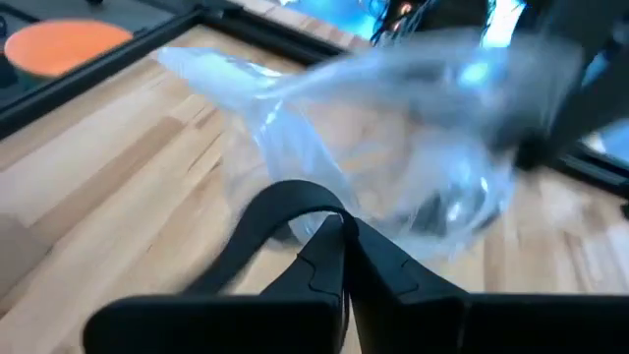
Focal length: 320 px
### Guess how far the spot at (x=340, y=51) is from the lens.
53.5cm

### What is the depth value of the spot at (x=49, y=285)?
23.7cm

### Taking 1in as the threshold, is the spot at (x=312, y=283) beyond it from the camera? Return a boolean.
true

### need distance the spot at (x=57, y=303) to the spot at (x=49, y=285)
1.7cm

